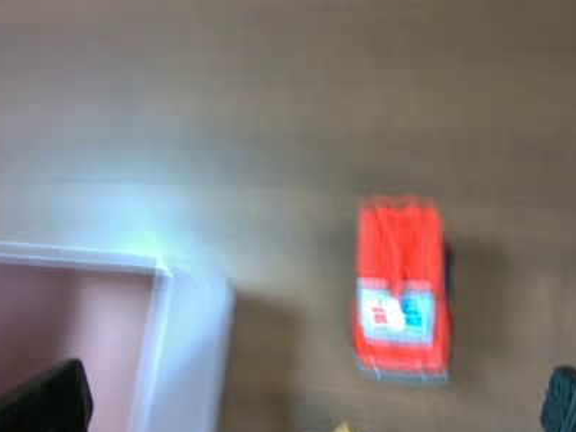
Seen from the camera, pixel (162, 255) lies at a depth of 397 millimetres.
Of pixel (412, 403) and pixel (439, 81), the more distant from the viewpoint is pixel (439, 81).
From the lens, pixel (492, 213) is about 321 millimetres away.
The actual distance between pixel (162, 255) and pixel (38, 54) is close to 291 millimetres.
